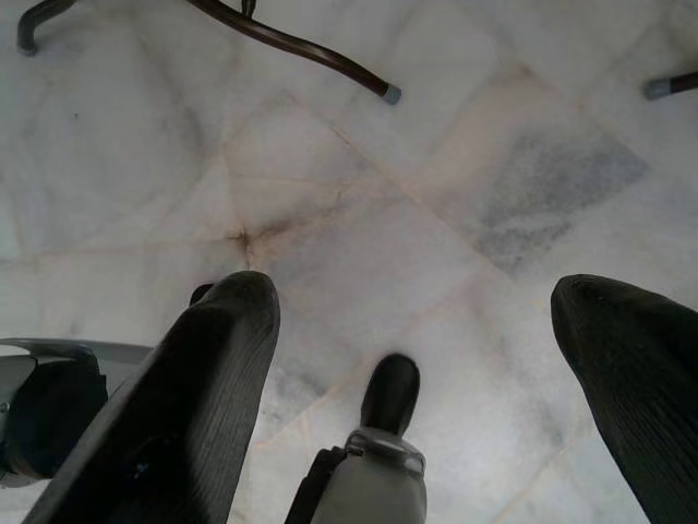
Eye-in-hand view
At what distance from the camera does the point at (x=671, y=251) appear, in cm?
61.8

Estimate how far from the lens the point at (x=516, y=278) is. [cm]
64.0

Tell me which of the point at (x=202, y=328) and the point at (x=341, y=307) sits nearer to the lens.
point at (x=202, y=328)

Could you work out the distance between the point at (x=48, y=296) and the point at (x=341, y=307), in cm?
50.3

